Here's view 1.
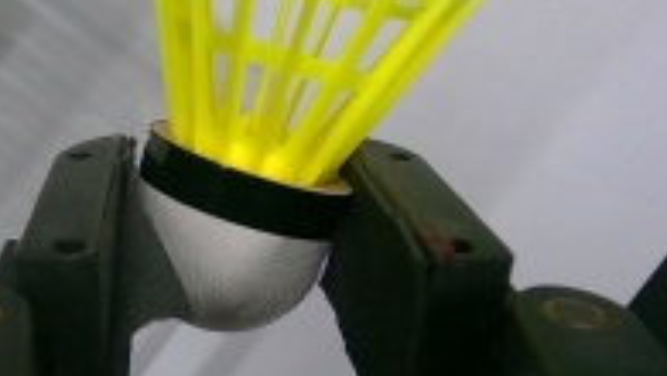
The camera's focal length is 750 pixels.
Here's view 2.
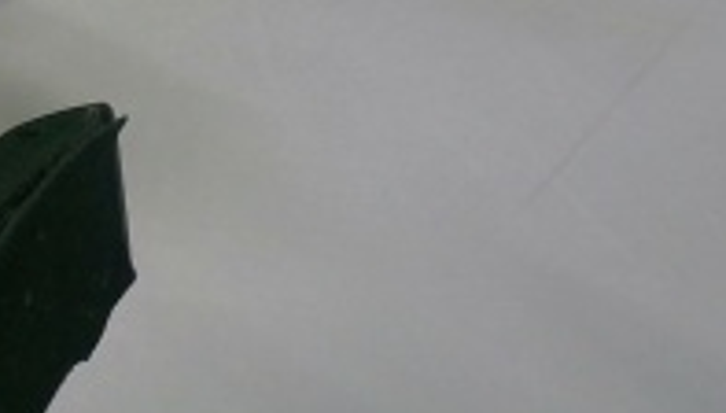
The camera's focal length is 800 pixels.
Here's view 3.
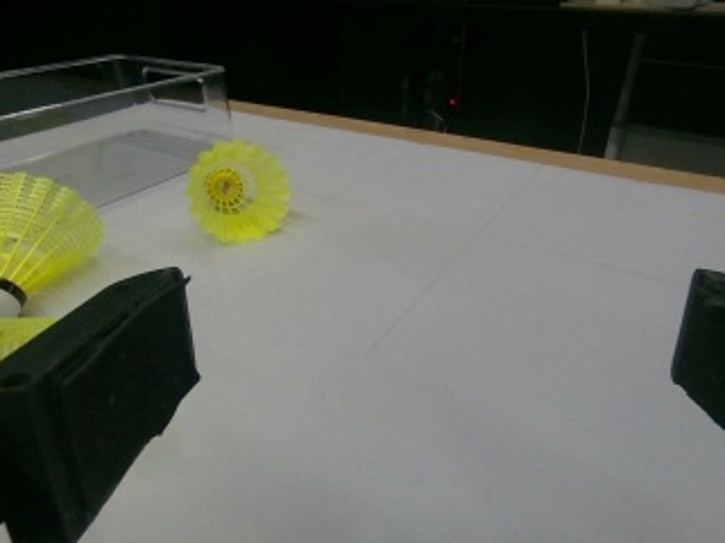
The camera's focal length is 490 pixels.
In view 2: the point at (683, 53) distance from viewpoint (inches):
10
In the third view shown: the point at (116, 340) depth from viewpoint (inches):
3
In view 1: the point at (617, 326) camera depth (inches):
3
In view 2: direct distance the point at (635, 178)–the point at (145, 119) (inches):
6
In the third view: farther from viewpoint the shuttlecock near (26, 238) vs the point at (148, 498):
shuttlecock near (26, 238)
